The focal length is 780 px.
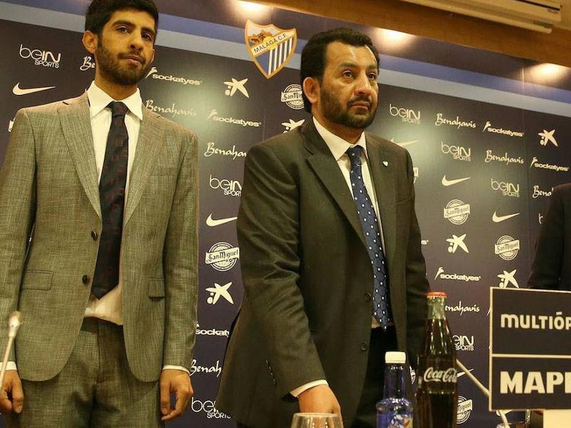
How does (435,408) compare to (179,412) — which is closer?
(435,408)

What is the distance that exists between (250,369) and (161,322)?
0.33 metres

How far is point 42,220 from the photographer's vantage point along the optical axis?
1970mm

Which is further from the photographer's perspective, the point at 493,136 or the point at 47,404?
the point at 493,136

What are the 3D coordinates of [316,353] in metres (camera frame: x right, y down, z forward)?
(0.06, 0.29, 1.61)

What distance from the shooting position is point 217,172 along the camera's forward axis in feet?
13.1

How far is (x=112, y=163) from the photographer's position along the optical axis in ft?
6.74

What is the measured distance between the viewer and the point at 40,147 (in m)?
2.03

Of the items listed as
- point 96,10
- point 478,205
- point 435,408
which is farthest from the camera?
point 478,205

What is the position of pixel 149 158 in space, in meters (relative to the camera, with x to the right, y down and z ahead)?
(-0.36, -0.15, 2.09)

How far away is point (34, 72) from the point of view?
379 cm

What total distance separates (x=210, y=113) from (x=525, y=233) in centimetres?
205

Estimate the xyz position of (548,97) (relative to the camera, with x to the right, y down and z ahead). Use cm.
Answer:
(169, -75, 494)

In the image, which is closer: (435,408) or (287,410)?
(435,408)

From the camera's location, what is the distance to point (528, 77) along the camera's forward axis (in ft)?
16.1

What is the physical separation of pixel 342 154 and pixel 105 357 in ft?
2.45

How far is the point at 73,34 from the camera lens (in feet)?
12.8

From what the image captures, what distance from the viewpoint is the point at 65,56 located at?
3851 mm

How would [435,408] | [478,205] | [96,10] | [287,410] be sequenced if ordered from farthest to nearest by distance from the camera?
[478,205] > [96,10] > [287,410] > [435,408]

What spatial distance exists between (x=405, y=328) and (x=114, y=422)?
0.71 m

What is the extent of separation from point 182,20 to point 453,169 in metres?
1.76

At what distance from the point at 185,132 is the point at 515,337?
1.29 m

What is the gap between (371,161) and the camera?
193 centimetres
